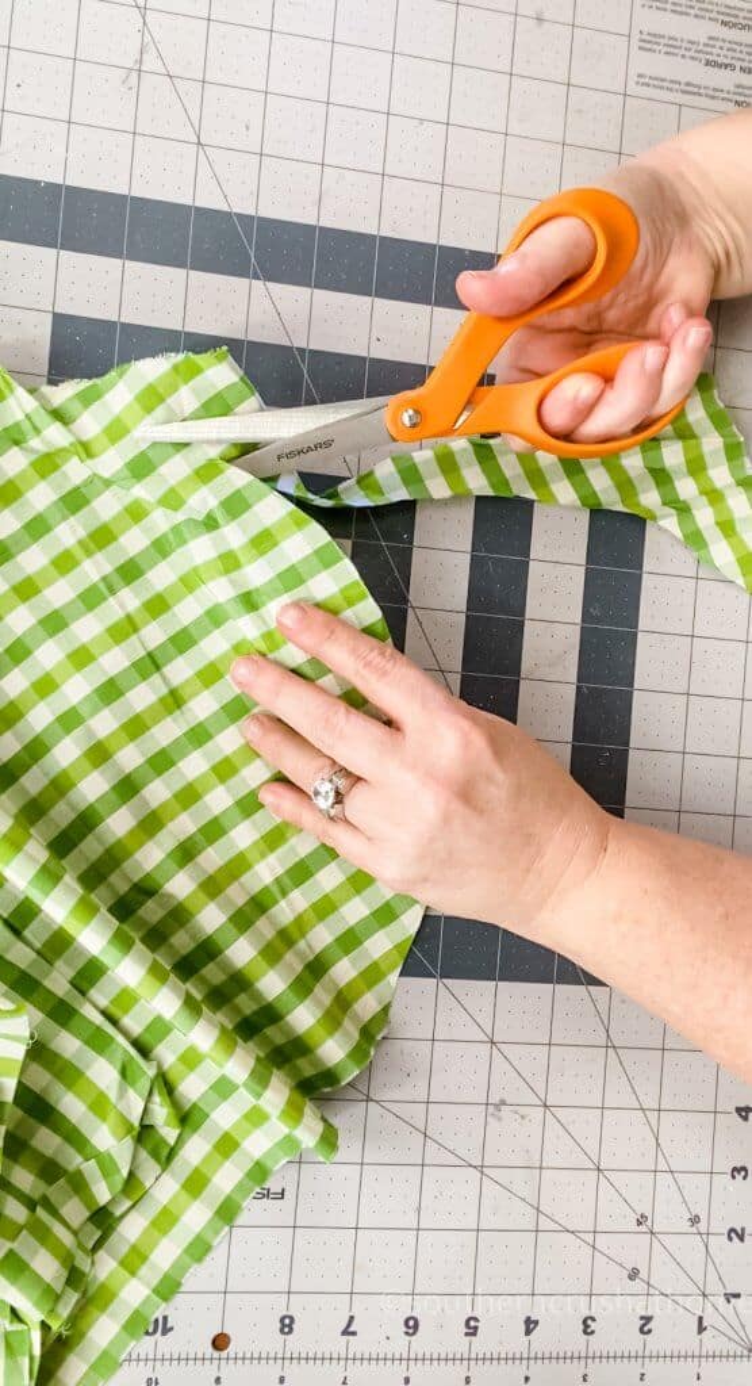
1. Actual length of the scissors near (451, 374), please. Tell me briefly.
20.5 cm.
